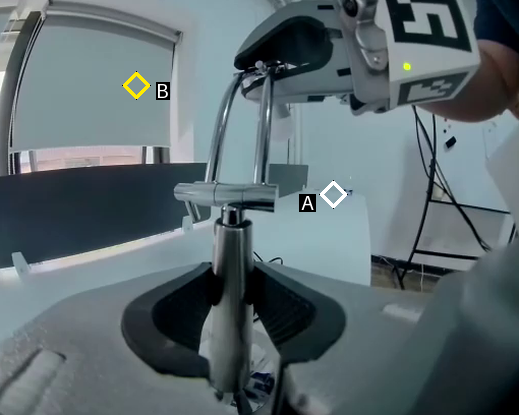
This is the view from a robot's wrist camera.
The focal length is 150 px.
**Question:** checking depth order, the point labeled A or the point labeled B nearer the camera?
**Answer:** the point labeled B

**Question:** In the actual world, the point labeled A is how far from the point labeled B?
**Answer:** 158.4 cm

